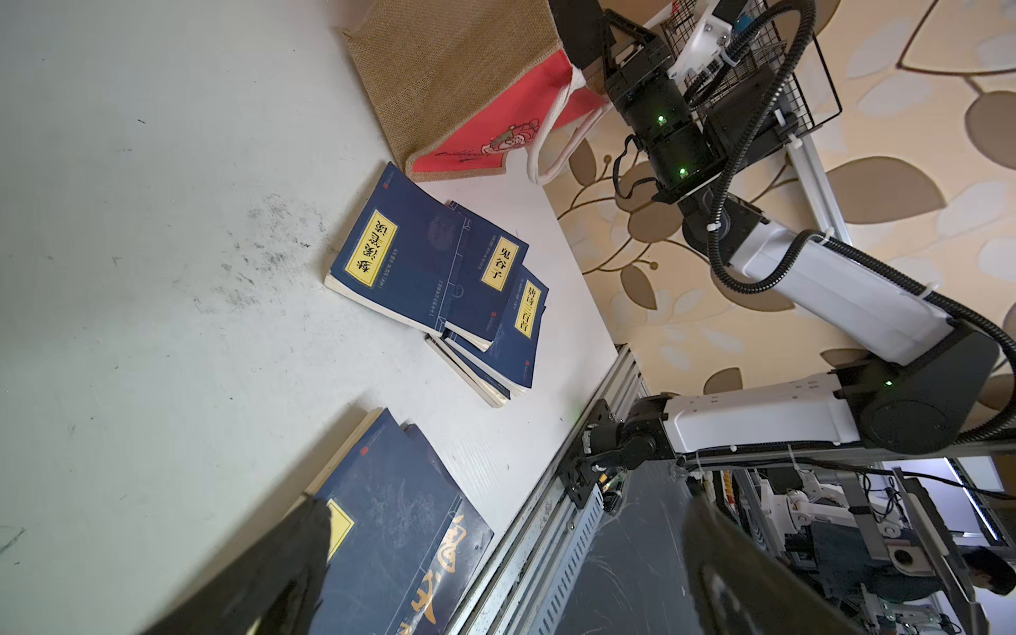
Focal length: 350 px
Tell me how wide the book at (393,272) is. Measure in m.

Approx. 0.124 m.

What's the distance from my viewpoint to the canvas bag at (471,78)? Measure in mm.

Approx. 386 mm.

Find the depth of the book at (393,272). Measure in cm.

Approx. 38.7 cm.

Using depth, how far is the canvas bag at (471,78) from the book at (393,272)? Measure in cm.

Approx. 21.6 cm.

